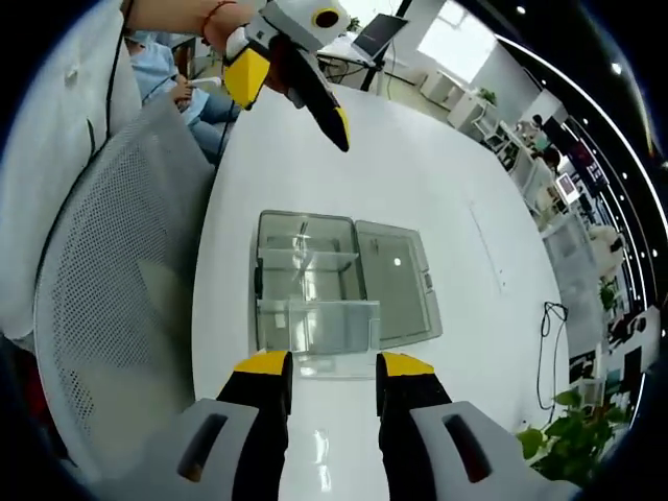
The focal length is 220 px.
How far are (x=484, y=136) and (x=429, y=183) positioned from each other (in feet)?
10.533

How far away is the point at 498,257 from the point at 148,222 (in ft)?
2.186

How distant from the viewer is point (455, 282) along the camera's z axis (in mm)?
349

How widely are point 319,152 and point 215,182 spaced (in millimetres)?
198

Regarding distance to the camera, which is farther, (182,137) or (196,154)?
(196,154)

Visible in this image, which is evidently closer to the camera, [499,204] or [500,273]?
[500,273]

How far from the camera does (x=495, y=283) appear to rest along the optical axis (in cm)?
39.1

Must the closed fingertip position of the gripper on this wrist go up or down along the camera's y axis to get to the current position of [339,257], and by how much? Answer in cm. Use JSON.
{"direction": "up", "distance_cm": 5.9}

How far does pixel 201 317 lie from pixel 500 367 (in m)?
0.507

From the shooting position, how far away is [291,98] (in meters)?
0.196

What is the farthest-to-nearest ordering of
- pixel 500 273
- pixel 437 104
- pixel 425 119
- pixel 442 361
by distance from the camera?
pixel 437 104 > pixel 425 119 > pixel 500 273 > pixel 442 361

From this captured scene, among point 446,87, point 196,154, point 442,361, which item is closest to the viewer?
point 196,154

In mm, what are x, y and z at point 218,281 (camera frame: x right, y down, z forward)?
(-136, 31, 232)

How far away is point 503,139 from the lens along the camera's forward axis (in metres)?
2.268

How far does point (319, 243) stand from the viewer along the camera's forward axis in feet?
0.963

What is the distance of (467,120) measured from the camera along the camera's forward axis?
2.605m

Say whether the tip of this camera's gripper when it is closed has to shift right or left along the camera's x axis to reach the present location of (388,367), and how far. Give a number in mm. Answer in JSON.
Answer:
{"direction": "right", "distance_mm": 20}

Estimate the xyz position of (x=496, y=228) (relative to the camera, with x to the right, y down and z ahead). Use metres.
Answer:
(0.450, -0.075, 0.494)

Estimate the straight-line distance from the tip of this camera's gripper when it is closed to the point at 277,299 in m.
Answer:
0.141

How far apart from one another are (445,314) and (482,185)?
1.735ft

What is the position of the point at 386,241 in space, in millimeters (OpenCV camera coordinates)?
(72, -19, 301)

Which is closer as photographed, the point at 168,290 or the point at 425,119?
the point at 168,290

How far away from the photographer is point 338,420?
202 mm

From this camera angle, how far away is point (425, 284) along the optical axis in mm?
291

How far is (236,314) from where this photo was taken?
223 mm

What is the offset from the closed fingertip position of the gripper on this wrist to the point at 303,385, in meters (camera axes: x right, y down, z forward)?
(-0.039, 0.082, 0.085)

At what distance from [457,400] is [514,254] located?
45.8 centimetres
